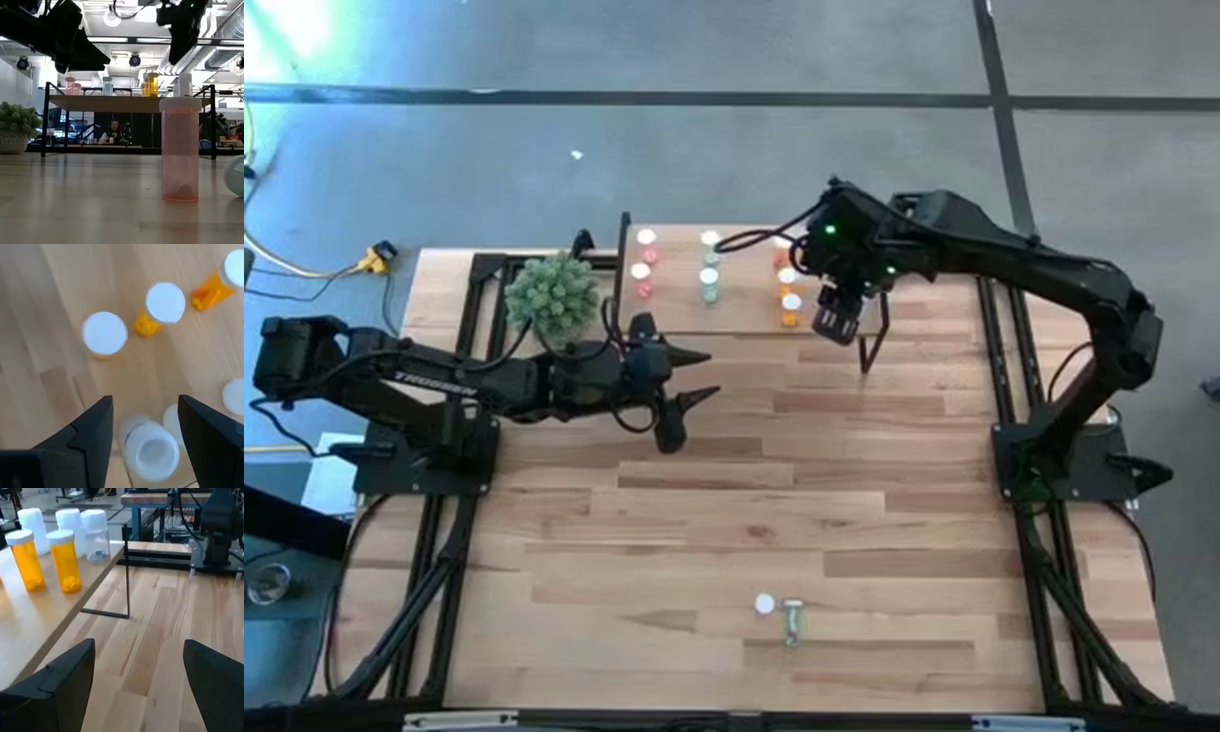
Q1. Find the distance between the orange bottles at pixel (x=156, y=308) and the camera. Measure in metres. A rough figure will do.
A1. In camera coordinates, the orange bottles at pixel (x=156, y=308) have a depth of 0.14 metres.

Q2. How much distance separates the camera from the spot at (x=222, y=471) (metres)? A rough figure will do.
A2. The spot at (x=222, y=471) is at a depth of 0.07 metres.

Q3. Of the spot at (x=77, y=399) and the spot at (x=194, y=284), which has the smaller depth?
A3. Of the spot at (x=77, y=399) and the spot at (x=194, y=284), the lower depth value goes to the spot at (x=194, y=284).

Q4. Estimate the real-world distance between the spot at (x=0, y=340) and the orange bottles at pixel (x=156, y=308). Measure in metres. A rough figure will do.
A4. The spot at (x=0, y=340) and the orange bottles at pixel (x=156, y=308) are 0.28 metres apart.

Q5. Along the viewing direction, how far away is the spot at (x=0, y=340) (metres)? A rough figure will do.
A5. Relative to the camera, the spot at (x=0, y=340) sits at a depth of 0.33 metres.

Q6. How far does the spot at (x=103, y=336) lie from the point of view of this shot (metres)? A rough figure will do.
A6. In this image, the depth of the spot at (x=103, y=336) is roughly 0.13 metres.

Q7. What's the distance to the spot at (x=18, y=276) from the camera position (metres)? A rough figure will do.
A7. Seen from the camera, the spot at (x=18, y=276) lies at a depth of 0.34 metres.

Q8. Camera-to-spot at (x=0, y=424) range (metres)? A rough figure will do.
A8. The depth of the spot at (x=0, y=424) is 0.32 metres.

